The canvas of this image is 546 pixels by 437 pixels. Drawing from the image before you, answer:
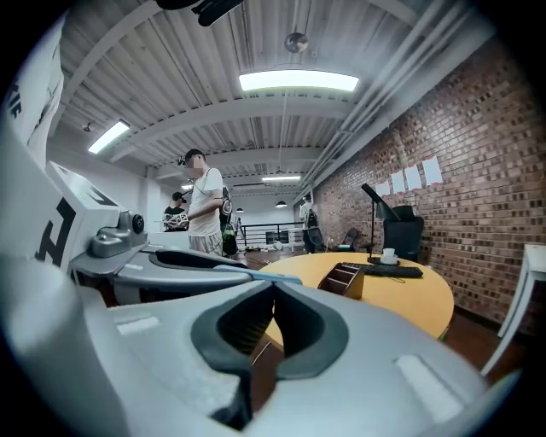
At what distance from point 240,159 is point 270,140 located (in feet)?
3.013

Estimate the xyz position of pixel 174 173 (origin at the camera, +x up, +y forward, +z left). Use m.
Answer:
(1.330, 3.172, 3.015)

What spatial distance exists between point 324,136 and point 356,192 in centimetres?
153.4

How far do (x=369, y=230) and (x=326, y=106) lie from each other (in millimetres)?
2313

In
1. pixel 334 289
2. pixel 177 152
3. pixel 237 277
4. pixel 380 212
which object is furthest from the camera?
pixel 177 152

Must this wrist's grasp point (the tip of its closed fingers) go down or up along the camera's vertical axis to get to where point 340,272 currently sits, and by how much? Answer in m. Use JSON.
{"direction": "down", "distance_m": 0.146}

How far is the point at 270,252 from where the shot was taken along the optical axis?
171.69 inches

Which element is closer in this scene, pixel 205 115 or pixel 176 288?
pixel 176 288

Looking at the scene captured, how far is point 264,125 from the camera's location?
7.454 feet

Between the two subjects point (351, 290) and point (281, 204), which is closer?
point (351, 290)

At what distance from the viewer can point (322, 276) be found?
2.019 ft

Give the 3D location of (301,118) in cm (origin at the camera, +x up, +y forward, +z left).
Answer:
(193.3, 209.7, -51.7)

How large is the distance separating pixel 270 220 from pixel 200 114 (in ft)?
13.161

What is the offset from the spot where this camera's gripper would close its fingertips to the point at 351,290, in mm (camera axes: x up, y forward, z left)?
(-177, 232, -250)

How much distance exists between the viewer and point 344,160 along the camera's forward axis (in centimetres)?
277.7

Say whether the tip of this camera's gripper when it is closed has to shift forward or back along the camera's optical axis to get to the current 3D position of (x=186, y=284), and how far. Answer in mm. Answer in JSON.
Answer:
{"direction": "back", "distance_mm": 36}

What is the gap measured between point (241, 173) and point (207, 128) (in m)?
2.572

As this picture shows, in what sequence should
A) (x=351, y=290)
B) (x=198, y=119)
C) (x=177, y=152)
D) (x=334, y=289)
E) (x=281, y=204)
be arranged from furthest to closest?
(x=281, y=204) > (x=177, y=152) > (x=198, y=119) > (x=334, y=289) > (x=351, y=290)

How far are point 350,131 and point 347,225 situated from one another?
2.089 m

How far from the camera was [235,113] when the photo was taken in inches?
62.42

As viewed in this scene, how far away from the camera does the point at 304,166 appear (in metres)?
4.278

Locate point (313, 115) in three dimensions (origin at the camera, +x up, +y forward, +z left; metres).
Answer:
(1.653, 1.708, -0.624)

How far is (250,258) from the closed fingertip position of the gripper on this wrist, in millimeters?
3869

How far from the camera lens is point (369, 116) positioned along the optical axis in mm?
1385

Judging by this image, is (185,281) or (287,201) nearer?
(185,281)

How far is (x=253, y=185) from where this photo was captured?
193.62 inches

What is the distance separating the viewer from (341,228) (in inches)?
126.38
